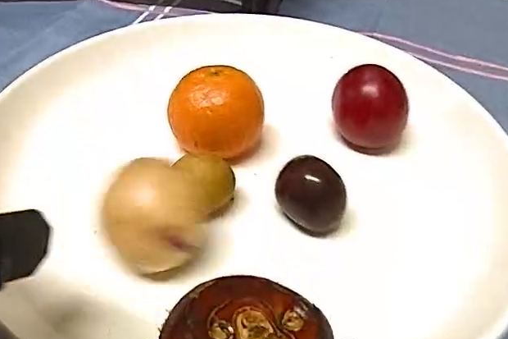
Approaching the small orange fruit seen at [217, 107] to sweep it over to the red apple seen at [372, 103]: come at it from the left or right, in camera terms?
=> left
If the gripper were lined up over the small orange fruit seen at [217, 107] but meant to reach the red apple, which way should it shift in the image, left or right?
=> right
